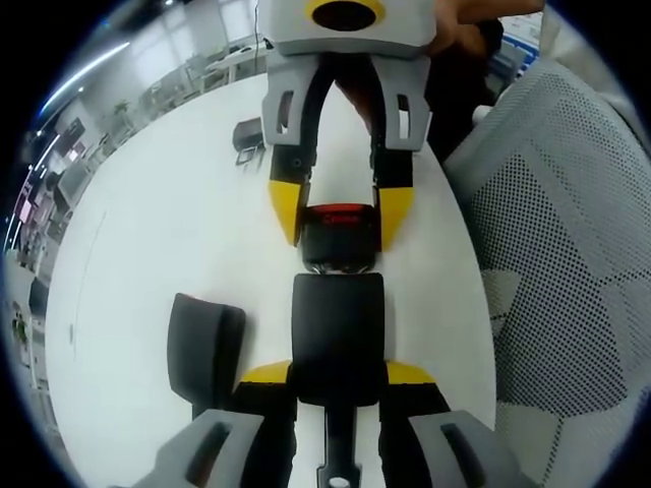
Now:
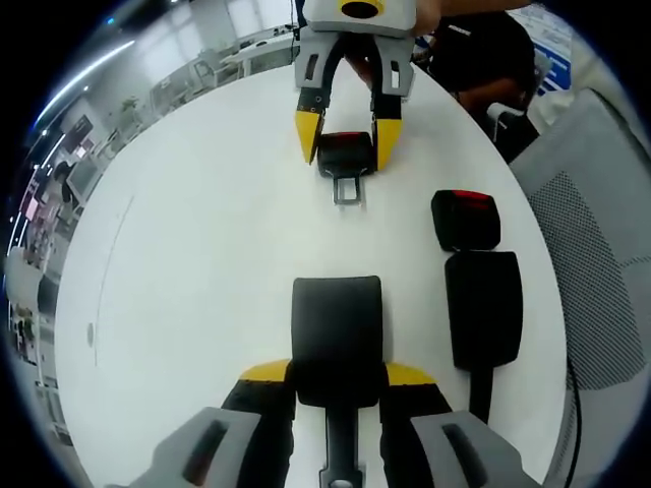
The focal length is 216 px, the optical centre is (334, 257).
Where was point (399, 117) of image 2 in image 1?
moved
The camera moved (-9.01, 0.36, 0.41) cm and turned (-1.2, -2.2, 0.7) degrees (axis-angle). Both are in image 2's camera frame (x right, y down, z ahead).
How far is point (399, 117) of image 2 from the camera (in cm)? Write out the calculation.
Match in image 1: it moved, so can't triangulate
Depth by eye ≈ 14.6 cm
